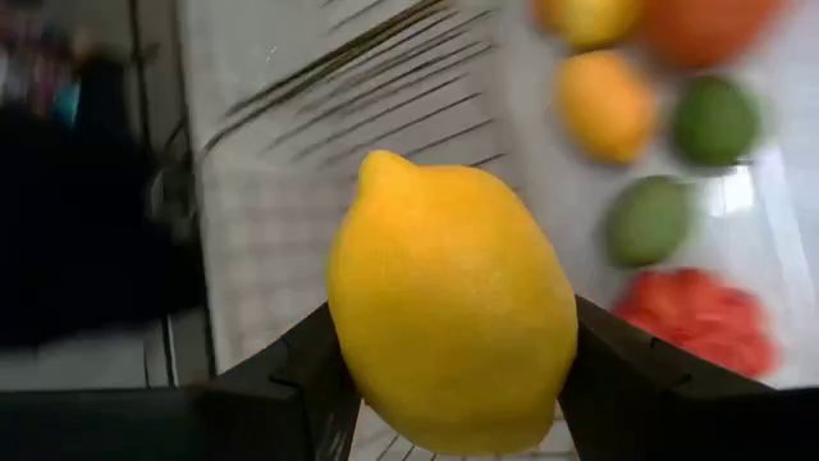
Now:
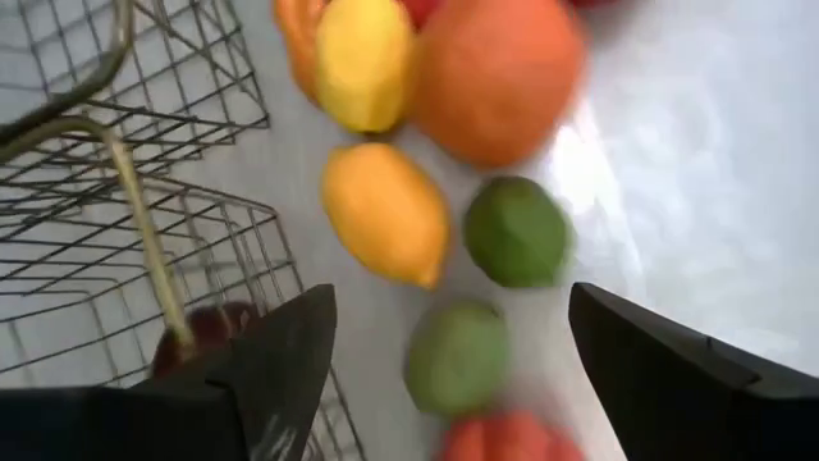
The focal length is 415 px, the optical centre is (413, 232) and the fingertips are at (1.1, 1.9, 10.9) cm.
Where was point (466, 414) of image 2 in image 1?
[647, 267]
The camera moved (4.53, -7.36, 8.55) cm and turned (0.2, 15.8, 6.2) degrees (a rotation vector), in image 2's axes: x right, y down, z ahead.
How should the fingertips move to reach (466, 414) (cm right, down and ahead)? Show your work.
In image 1: (647, 267)
Lens distortion: small
Corrected for the turn = (647, 267) rotated by (-0.2, -15.8, -6.2) degrees = (516, 248)
Parallax in y = 248 − 414 = -166 px
Pixels from centre = 248 − 232 = 16 px
Depth = (focal length × move down − pixels from centre × move ahead) ÷ parallax = (415 × (-7.36) − 16 × 8.55) ÷ (-166) = (-3054.4 − 136.8) ÷ (-166) = -3191.2 ÷ (-166) = 19.2 cm
Right of the camera = (x − centre x) × depth ÷ focal length = (466 − 413) × 19.2 ÷ 415 = 2.5 cm
Down from the camera = (y − centre y) × depth ÷ focal length = (414 − 232) × 19.2 ÷ 415 = 8.4 cm
Offset = (right, down, depth) − fingertips = (2.5, 8.4, 19.2) − (1.1, 1.9, 10.9) = (1.4, 6.5, 8.3) cm
Between the fingers? no
